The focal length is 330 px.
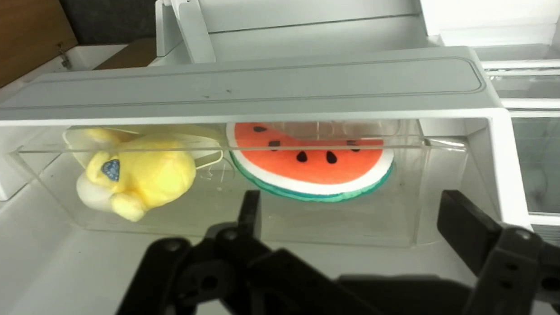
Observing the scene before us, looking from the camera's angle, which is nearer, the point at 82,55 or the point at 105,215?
the point at 105,215

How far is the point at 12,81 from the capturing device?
133.2cm

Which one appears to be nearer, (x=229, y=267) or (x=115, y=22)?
(x=229, y=267)

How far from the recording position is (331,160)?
25.0 cm

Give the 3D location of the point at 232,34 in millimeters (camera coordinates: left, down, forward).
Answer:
(85, -221, 599)

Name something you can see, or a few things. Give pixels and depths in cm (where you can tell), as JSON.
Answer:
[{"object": "clear plastic liner", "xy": [346, 227]}, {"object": "watermelon-slice plush", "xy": [310, 165], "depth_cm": 25.0}, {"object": "banana plush toy", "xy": [159, 177], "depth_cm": 24.1}]

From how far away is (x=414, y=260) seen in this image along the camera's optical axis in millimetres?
280

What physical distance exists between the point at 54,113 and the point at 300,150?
18.6cm

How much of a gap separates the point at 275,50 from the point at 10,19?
1.318 metres

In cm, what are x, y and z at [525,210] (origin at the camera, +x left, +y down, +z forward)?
(-15.6, 3.4, 20.8)

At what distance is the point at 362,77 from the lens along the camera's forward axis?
0.222 metres

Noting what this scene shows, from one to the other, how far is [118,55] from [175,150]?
132.9cm

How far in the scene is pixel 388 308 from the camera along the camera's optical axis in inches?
3.29

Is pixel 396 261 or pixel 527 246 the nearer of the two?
pixel 527 246

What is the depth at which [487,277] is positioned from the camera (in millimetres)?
86

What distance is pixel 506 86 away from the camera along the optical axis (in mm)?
995

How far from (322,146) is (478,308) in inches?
6.96

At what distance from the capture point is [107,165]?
252 mm
